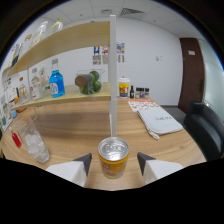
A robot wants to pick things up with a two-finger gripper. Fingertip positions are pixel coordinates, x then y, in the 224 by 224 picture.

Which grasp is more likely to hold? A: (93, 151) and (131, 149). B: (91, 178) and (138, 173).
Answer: A

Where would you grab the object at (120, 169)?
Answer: [[94, 156], [133, 156]]

